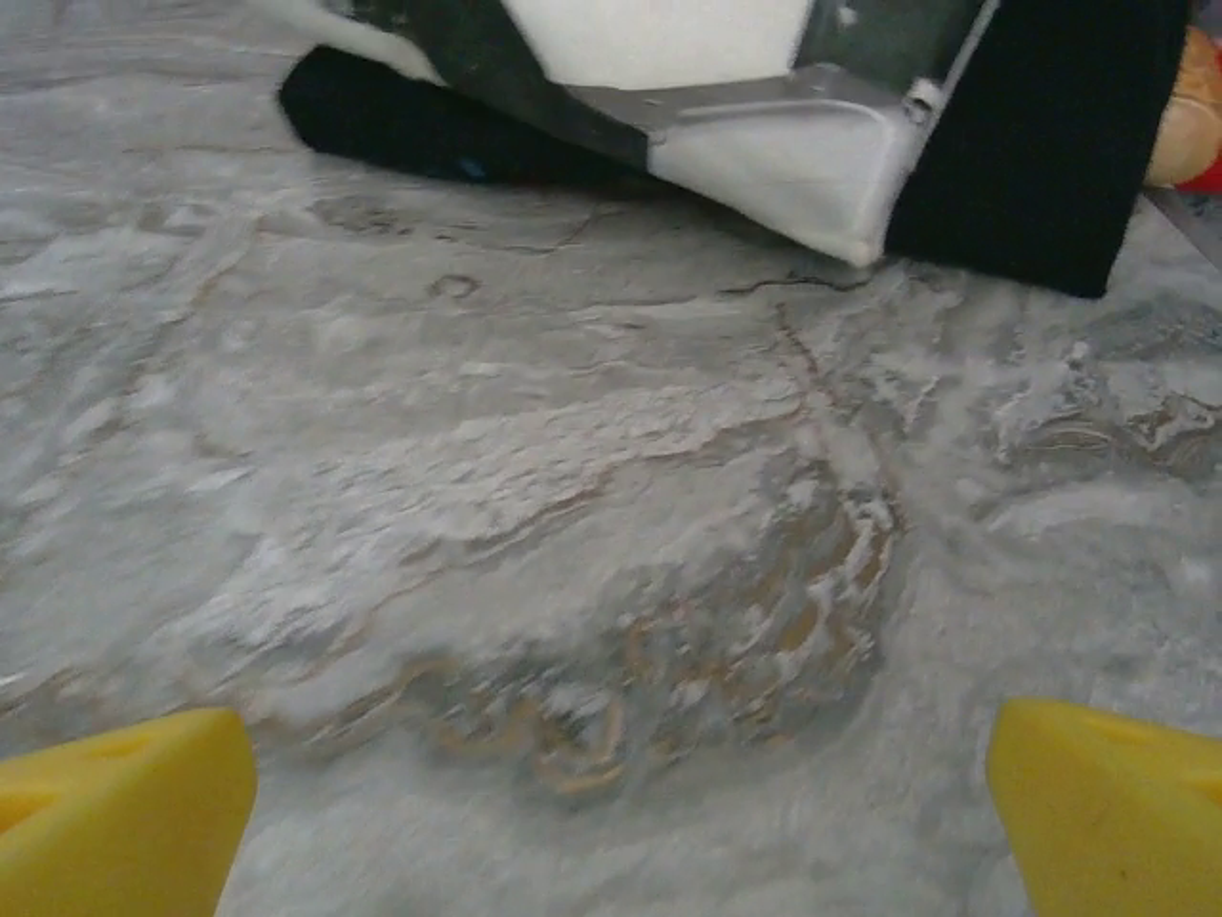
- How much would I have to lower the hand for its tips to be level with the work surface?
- 52 millimeters.
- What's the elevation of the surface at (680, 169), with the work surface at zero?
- 36 millimeters.
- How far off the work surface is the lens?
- 148 millimeters.
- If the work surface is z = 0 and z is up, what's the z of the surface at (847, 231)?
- 30 millimeters.
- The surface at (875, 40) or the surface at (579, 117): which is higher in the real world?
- The surface at (875, 40).
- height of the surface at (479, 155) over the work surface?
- 18 millimeters.
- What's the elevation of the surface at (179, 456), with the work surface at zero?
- 0 millimeters.
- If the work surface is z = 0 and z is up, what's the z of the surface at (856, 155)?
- 47 millimeters.
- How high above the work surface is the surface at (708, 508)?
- 0 millimeters.
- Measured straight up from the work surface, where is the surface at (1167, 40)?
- 44 millimeters.
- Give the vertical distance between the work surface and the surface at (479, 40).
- 57 millimeters.
